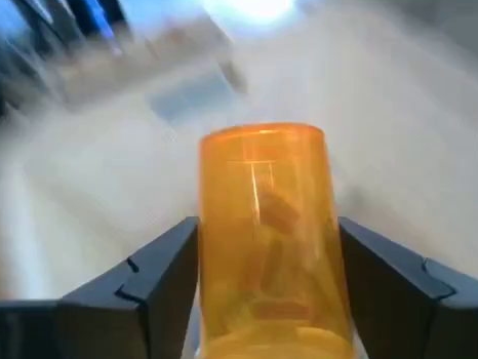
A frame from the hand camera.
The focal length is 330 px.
1. Give the two-axis move, ignoring depth, that centers the gripper on the orange translucent pill bottle seen at column 267, row 200. (in metres)
left by 0.004 meters / up by 0.019 meters
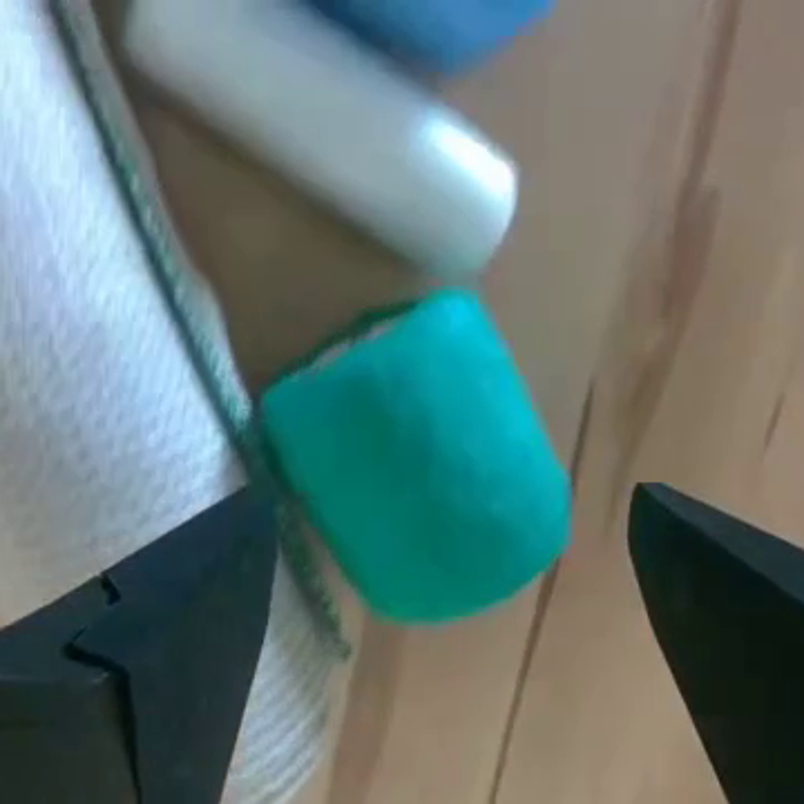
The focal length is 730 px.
2. Give the two-axis move, ignoring depth, that centers the gripper on the teal roll seen at column 418, row 456. (in metres)
left by 0.008 meters / up by 0.004 meters
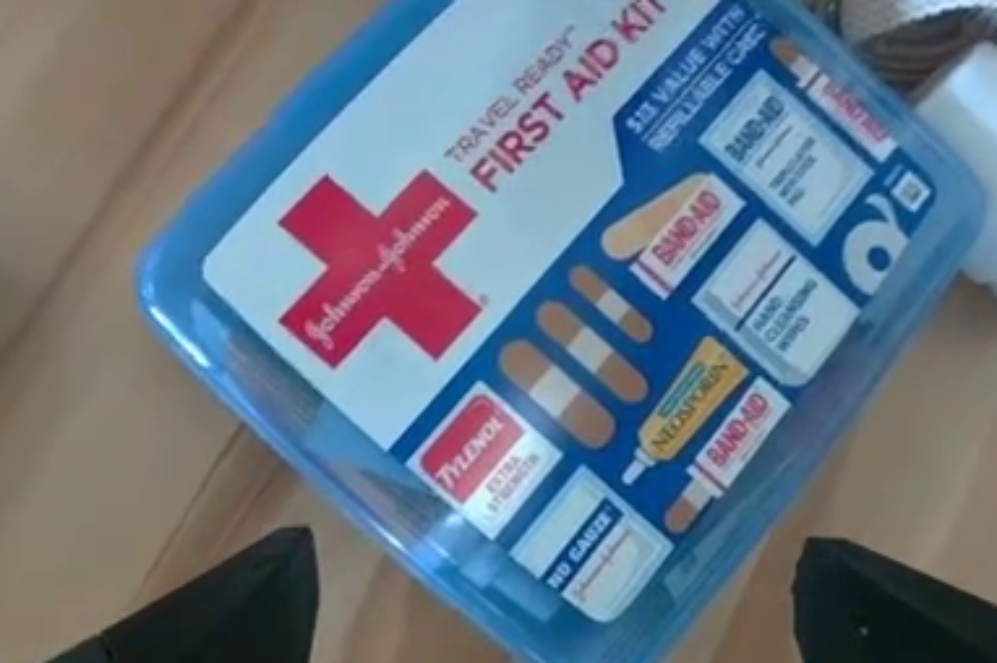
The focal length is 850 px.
3. Give the two-axis move, ignoring depth, that centers the gripper on the blue-white first-aid box seen at column 591, row 332. (in metres)
right by 0.014 meters / up by 0.011 meters
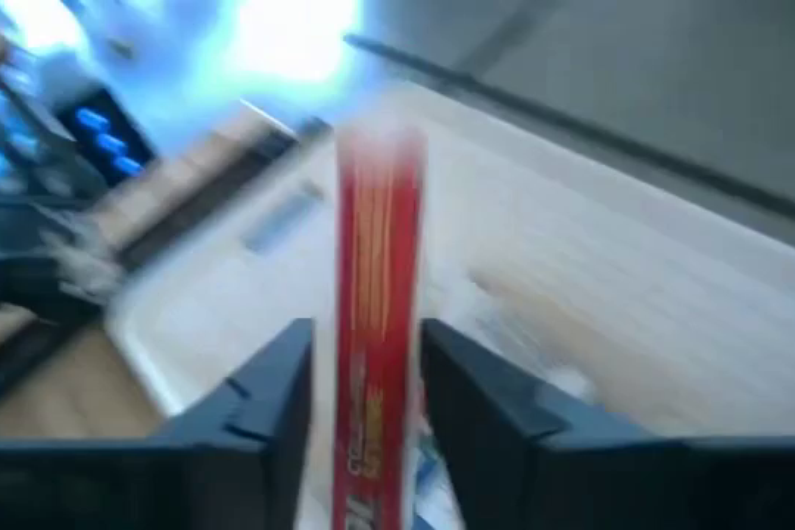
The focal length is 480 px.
4. Give the two-axis move, ignoring depth, that centers the gripper on the orange-red box seen at column 379, row 311. (in metres)
left by 0.002 meters / up by 0.016 meters
